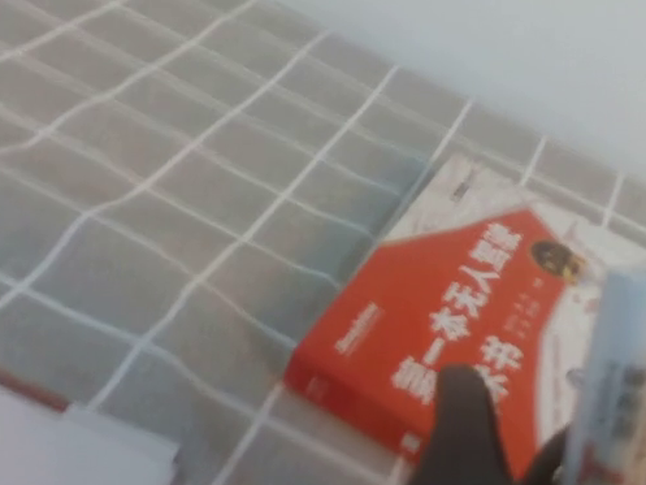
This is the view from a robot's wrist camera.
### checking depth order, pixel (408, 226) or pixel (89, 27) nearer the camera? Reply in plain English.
Pixel (408, 226) is nearer.

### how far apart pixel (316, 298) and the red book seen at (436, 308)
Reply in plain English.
Roughly 47 millimetres.

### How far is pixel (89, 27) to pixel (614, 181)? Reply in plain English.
Roughly 304 millimetres in a straight line.

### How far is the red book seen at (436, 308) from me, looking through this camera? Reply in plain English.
It's 301 millimetres away.

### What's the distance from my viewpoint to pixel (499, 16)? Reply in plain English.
It's roughly 459 millimetres from the lens.

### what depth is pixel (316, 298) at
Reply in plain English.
That's 309 millimetres.

